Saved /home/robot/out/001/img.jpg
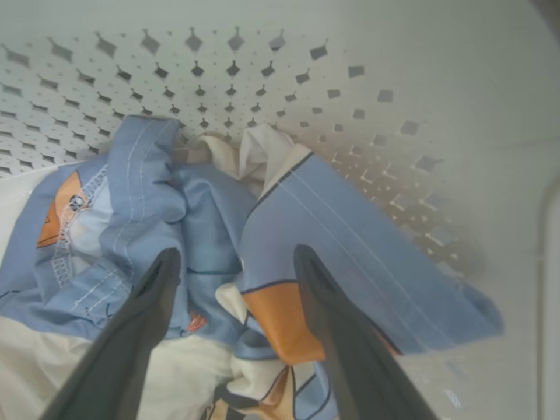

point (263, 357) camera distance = 12.2 cm
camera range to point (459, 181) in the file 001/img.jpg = 18.7 cm
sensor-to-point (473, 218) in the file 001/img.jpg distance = 19.3 cm
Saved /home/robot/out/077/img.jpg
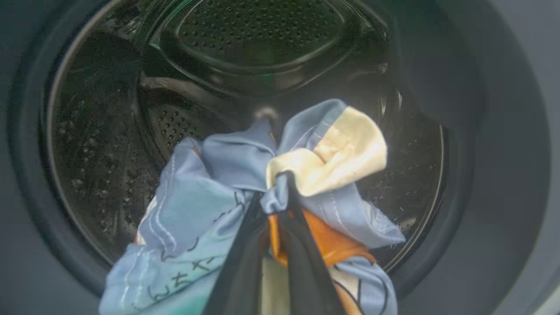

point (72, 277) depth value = 16.7 cm
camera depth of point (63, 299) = 15.1 cm
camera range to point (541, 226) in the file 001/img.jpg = 20.6 cm
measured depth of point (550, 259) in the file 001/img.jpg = 20.8 cm
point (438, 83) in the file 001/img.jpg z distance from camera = 17.5 cm
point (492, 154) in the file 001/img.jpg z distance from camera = 19.2 cm
